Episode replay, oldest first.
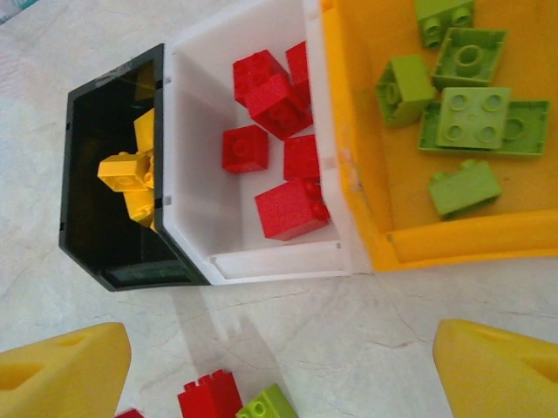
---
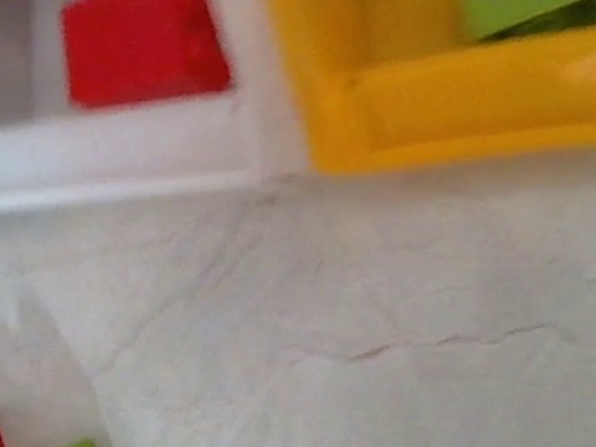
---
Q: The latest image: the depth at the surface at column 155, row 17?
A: 0.198 m
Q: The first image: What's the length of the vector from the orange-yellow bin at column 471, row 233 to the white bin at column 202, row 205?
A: 0.169 m
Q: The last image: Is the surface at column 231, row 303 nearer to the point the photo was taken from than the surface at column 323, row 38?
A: no
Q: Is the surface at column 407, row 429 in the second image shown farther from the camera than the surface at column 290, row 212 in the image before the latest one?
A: no
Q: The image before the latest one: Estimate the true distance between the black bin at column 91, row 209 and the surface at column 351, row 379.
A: 0.253 m
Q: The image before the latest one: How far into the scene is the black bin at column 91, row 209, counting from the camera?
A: 0.301 m
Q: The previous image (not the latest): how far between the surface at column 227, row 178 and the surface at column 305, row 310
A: 0.120 m
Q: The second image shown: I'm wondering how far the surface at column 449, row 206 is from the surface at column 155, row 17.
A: 0.098 m
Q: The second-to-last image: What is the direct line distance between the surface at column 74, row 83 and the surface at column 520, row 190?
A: 0.511 m
